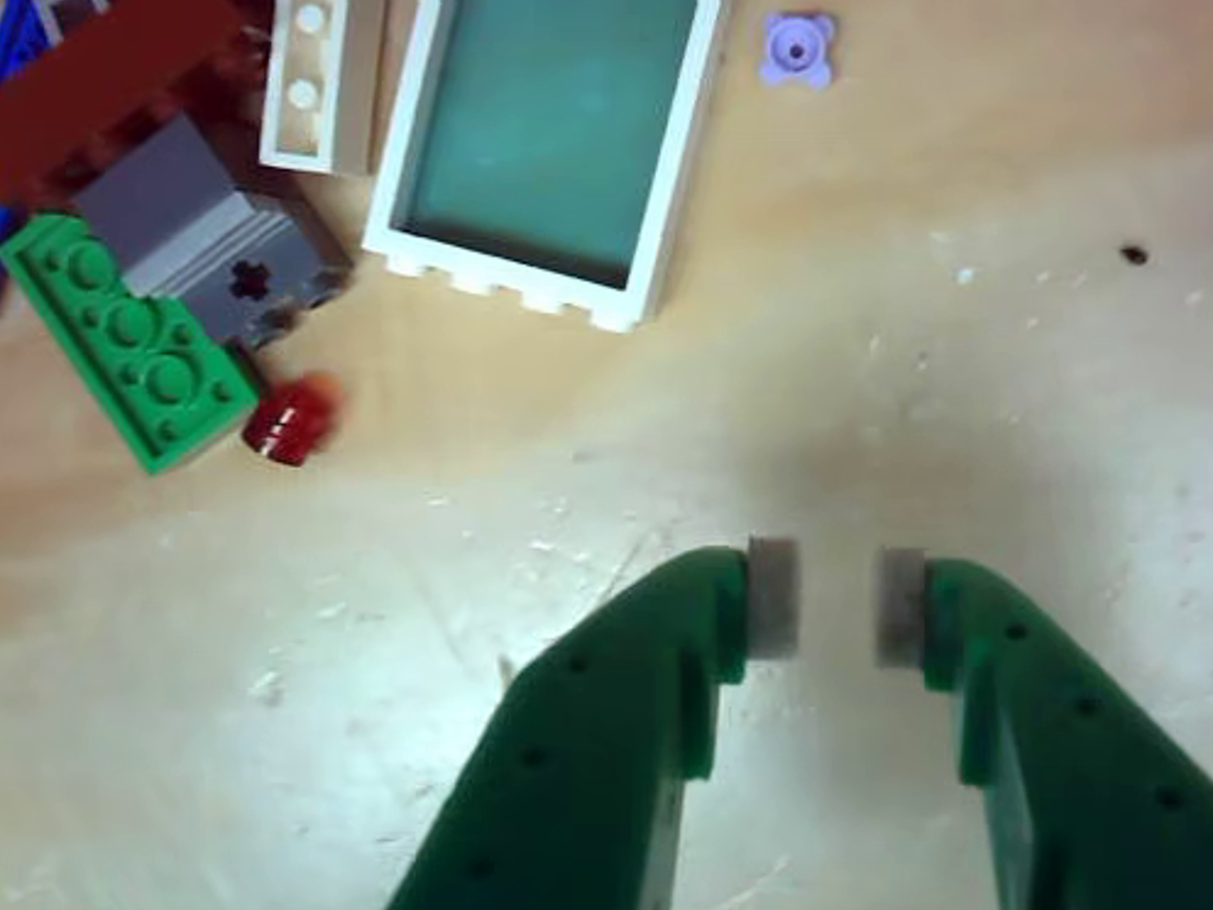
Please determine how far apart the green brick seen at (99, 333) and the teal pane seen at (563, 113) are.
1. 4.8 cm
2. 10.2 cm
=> 2
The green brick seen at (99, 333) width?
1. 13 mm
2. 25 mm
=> 2
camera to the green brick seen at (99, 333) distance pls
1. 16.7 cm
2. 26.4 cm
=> 1
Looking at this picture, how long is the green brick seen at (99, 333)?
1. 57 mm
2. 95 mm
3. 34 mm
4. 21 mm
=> 1
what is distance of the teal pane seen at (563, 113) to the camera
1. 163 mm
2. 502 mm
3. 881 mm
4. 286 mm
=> 1
